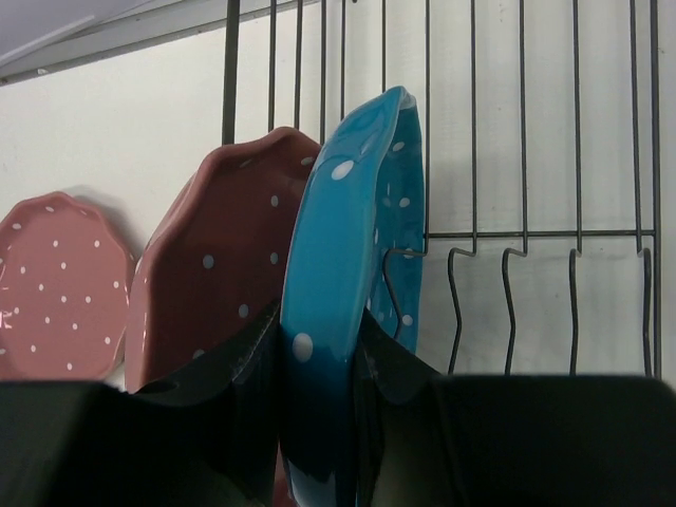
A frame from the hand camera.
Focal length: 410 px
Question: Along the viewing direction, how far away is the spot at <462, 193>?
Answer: 28.0 cm

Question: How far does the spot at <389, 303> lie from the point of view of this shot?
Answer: 22.0 cm

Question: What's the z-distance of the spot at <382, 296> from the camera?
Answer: 21.2 cm

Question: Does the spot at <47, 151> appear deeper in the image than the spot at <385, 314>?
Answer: yes

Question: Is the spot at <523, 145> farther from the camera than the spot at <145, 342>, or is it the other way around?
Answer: the spot at <523, 145>

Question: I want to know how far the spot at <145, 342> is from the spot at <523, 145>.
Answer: 25.3 cm

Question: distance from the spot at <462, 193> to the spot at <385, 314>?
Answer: 11.6 cm

